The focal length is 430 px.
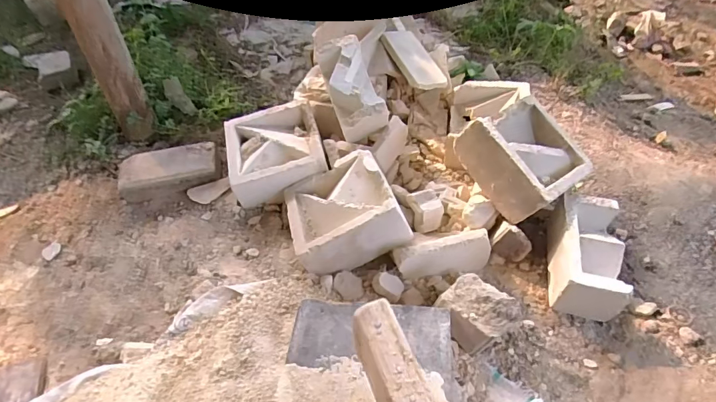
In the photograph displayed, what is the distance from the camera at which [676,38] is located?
1730mm

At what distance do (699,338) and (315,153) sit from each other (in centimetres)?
73.9

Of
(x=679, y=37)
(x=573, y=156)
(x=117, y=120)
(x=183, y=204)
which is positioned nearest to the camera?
(x=573, y=156)

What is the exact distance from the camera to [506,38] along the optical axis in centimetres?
132.4

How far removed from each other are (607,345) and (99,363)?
2.822ft

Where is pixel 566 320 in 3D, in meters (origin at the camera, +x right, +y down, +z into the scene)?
(0.364, 0.209, 0.757)

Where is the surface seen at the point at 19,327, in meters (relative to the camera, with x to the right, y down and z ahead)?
(-0.619, 0.232, 0.793)

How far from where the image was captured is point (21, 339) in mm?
774

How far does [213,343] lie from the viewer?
0.703 m

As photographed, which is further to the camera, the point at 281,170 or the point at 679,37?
the point at 679,37

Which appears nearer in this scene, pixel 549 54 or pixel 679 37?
pixel 549 54

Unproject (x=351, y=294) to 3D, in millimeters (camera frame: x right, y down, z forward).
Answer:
(-11, 168, 777)

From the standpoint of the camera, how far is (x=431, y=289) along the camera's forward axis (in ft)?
2.585

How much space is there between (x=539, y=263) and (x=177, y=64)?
1.020 meters

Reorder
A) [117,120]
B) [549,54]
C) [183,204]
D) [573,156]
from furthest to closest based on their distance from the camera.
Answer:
[549,54] > [117,120] > [183,204] > [573,156]

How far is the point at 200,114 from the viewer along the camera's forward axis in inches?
42.64

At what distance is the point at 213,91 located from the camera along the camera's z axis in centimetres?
110.5

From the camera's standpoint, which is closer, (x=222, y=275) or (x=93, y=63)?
(x=222, y=275)

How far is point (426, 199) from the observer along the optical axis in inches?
33.81

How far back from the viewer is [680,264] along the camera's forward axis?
807mm

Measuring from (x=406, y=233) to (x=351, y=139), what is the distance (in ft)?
0.881

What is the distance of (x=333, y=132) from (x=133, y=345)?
1.992 feet

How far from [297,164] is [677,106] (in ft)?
4.424
